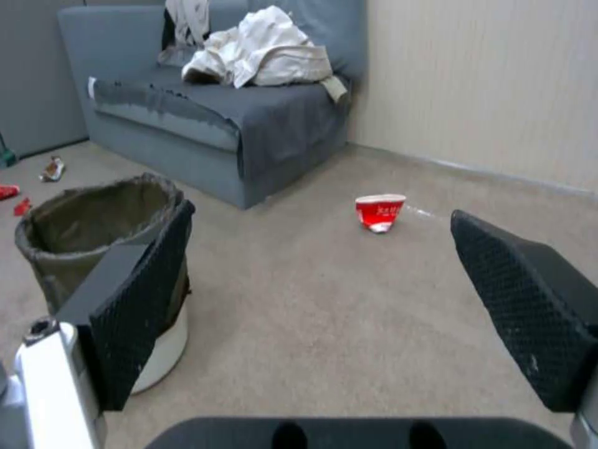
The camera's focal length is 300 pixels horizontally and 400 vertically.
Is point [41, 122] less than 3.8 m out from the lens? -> Yes
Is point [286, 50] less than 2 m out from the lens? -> Yes
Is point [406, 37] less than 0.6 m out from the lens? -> No
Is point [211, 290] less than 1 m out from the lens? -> Yes
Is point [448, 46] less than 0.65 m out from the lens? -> No
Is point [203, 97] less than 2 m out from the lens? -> Yes
